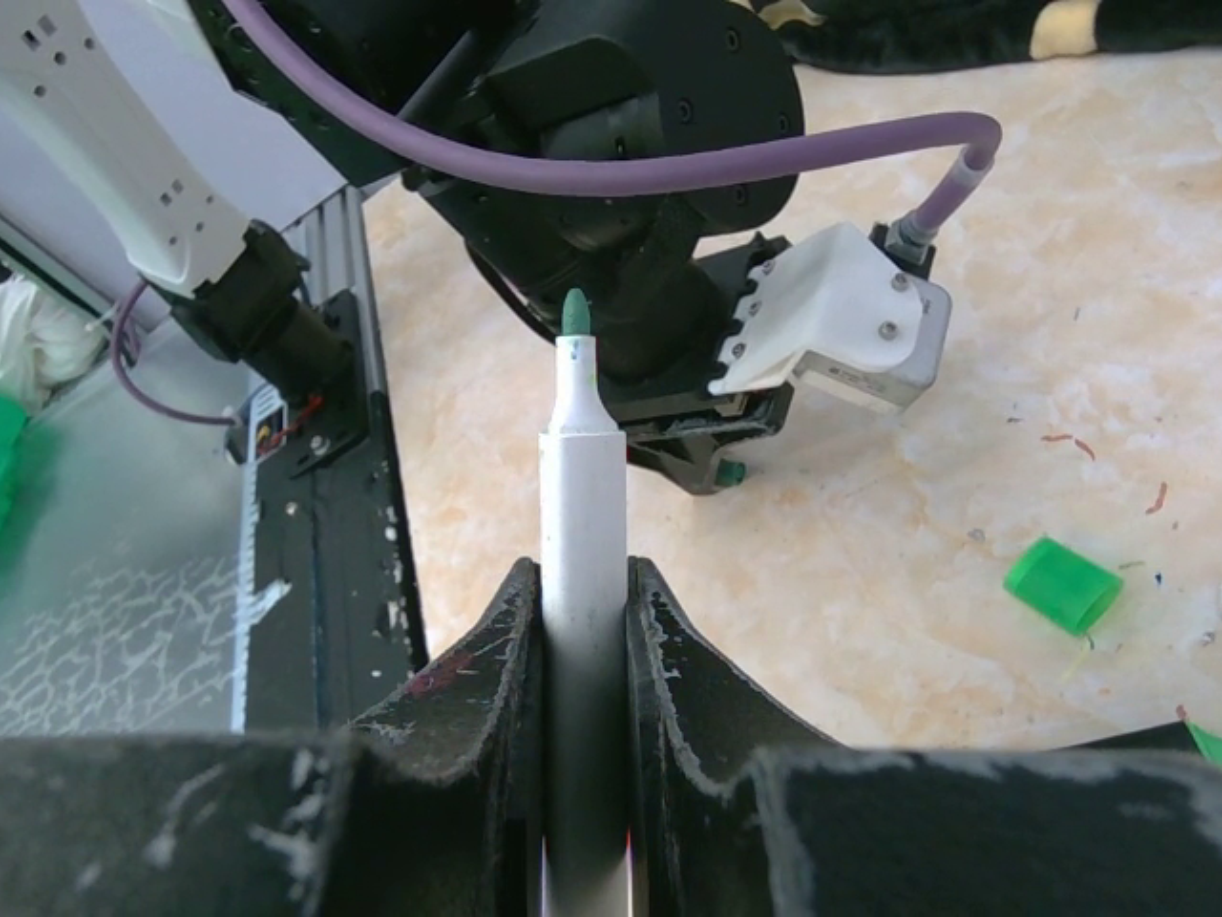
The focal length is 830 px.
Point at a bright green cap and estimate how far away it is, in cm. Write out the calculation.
Position in the image: (1056, 581)
Endpoints: (1042, 614), (1081, 556)
Size in pixels = √((1081 − 1042)² + (614 − 556)²) = 70 px
Actual size ≈ 2.6 cm
Distance from the camera = focal length × actual size ÷ size in pixels = 830 × 2.6 ÷ 70 = 30.8 cm
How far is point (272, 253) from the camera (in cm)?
57.3
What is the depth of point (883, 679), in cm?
32.3
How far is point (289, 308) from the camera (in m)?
0.60
